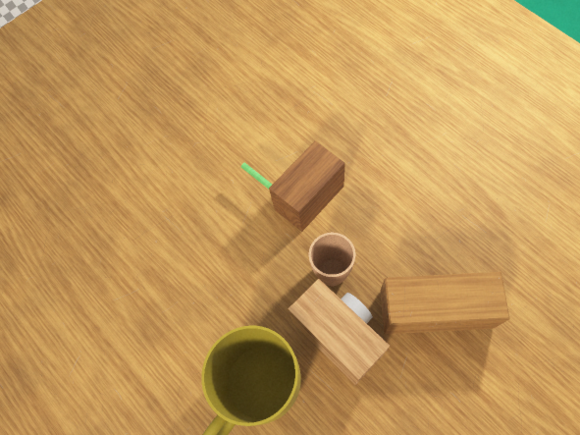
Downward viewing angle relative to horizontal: 67 degrees
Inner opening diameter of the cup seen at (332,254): 42 mm
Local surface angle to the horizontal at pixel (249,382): 0 degrees
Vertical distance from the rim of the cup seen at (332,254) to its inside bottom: 60 mm
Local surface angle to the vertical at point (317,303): 90 degrees
